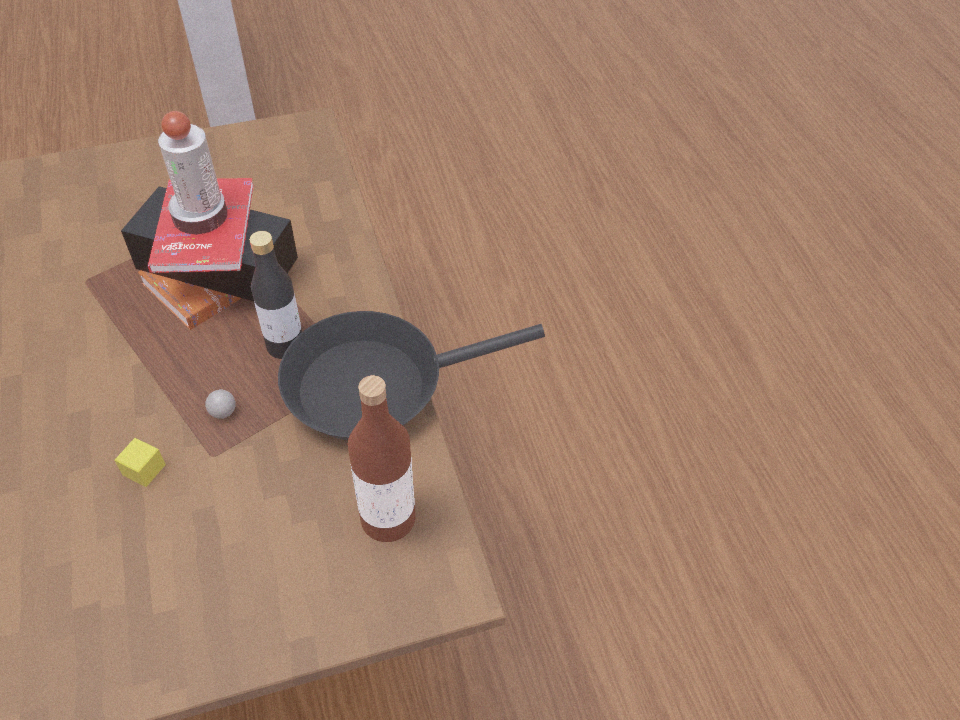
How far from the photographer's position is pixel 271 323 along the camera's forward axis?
4.451 ft

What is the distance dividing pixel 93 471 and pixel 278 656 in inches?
15.74

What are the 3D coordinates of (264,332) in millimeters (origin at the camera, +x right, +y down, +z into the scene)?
(-329, -42, 1385)

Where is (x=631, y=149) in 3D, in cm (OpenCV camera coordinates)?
(49.9, -69.4, 298.6)

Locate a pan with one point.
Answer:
(365, 350)

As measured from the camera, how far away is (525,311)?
2529 millimetres

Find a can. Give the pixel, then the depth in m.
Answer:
(191, 171), 1.321 m

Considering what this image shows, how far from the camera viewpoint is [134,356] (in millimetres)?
1422

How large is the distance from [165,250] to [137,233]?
80 millimetres

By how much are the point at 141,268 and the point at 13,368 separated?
0.249 m

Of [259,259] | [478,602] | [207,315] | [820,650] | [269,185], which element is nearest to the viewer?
[478,602]

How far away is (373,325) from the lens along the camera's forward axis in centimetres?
143.5

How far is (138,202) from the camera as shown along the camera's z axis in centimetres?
164.4

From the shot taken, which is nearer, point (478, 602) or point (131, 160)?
point (478, 602)

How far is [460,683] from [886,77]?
2.659 metres

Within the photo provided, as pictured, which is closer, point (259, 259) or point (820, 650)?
point (259, 259)

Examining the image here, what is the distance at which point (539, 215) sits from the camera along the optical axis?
2.777 m

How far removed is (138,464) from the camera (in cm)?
124.9

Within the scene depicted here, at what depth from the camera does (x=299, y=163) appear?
5.648 feet
